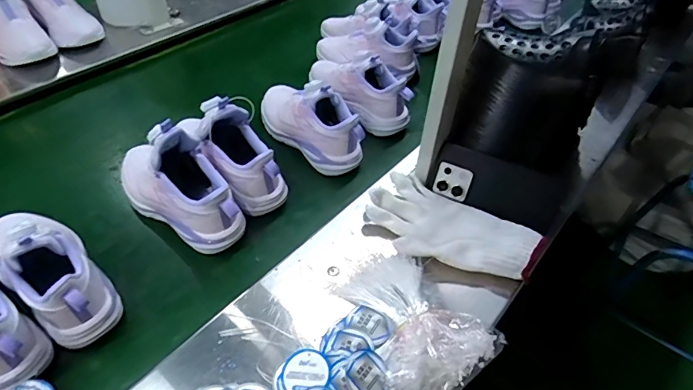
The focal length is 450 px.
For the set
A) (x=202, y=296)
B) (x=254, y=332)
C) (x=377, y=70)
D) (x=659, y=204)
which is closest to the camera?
(x=254, y=332)

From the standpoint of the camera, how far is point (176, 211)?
21.58 inches

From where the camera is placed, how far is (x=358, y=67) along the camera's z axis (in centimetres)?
71.7

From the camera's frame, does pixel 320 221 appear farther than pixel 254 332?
Yes

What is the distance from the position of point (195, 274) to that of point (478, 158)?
0.389 meters

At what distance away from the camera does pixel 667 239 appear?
1.363m

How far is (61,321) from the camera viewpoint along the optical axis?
456 millimetres

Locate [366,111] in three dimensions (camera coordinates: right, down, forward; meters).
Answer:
(0.033, -0.140, 0.749)

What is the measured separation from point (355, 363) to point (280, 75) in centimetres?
61.5

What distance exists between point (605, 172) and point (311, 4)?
1.065 m

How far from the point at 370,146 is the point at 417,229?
21.6 centimetres

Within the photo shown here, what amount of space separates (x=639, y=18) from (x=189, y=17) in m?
0.909

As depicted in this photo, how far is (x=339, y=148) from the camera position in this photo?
2.142 ft

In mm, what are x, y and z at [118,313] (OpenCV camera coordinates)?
(-250, 130, 493)

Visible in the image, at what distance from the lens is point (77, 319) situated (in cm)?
46.0

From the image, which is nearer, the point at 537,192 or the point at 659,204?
the point at 537,192

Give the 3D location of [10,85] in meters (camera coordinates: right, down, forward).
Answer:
(-0.643, -0.210, 0.861)

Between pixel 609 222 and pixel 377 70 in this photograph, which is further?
pixel 609 222

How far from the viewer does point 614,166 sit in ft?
4.747

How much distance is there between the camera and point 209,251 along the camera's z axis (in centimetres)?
56.8

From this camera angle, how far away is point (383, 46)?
0.838 meters

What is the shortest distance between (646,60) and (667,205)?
63.3 cm

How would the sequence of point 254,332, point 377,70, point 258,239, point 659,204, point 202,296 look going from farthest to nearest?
point 659,204
point 377,70
point 258,239
point 202,296
point 254,332
